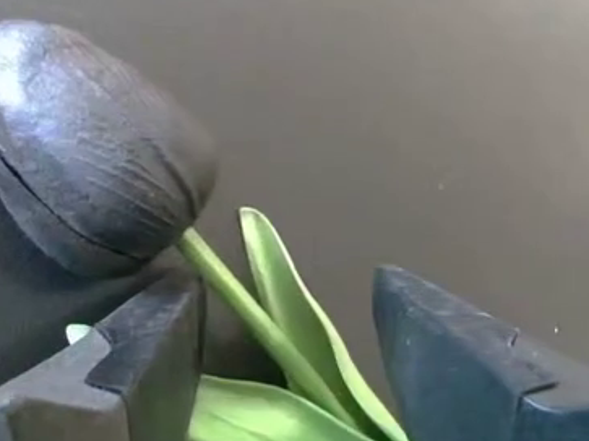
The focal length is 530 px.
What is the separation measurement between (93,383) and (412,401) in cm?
5.3

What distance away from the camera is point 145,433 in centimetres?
6.1

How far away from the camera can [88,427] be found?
1.70 inches

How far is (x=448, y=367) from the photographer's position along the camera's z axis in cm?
7.8

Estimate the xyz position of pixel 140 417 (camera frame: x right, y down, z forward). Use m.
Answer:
(-0.018, 0.022, 0.059)

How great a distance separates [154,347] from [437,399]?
4.3cm

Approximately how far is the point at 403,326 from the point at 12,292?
0.215 feet

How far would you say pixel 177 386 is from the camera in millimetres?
77

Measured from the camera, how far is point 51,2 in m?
0.100

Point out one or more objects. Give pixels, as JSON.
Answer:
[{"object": "dark tulip", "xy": [85, 145]}]

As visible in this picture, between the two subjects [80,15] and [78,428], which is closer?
[78,428]

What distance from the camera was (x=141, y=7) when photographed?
0.112 metres

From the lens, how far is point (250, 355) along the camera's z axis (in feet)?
0.360

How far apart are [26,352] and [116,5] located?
0.073 meters

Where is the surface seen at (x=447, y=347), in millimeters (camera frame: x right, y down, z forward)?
(22, 18, 78)

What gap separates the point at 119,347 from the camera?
6.7 cm
